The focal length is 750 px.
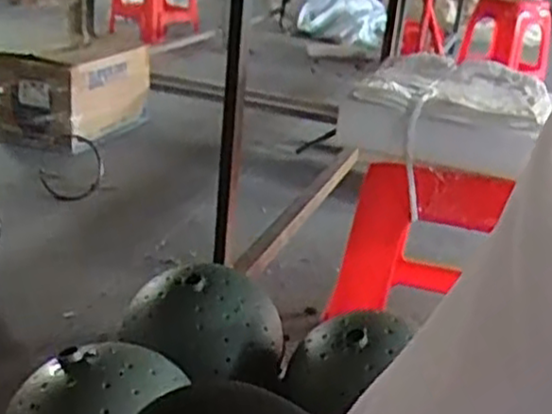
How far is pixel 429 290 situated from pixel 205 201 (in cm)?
73.3

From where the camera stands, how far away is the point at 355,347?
0.809m

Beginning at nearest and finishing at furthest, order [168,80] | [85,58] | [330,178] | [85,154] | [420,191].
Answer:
[420,191] < [330,178] < [85,58] < [85,154] < [168,80]

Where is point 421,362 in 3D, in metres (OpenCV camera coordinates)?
(0.064, 0.069, 0.329)

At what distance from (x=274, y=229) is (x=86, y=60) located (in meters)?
0.955

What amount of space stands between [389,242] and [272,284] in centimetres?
54.7

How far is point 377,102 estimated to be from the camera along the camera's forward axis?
95.9 centimetres

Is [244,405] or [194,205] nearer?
[244,405]

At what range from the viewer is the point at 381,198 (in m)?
1.044

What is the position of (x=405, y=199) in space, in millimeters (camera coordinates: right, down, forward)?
(186, -10, 1064)

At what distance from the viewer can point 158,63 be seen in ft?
8.469

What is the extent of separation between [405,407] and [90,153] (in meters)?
2.235

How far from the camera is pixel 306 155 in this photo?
2329 mm

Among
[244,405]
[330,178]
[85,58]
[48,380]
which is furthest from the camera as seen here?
[85,58]

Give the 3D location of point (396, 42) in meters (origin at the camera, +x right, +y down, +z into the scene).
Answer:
(0.350, -0.479, 2.157)

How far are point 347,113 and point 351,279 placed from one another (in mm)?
260

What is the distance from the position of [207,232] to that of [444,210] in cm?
104.9

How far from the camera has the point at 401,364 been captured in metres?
0.345

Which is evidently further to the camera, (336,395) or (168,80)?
(168,80)

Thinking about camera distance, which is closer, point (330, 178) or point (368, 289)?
point (368, 289)

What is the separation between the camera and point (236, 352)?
35.45 inches

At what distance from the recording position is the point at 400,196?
1.053 metres

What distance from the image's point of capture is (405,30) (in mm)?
2265
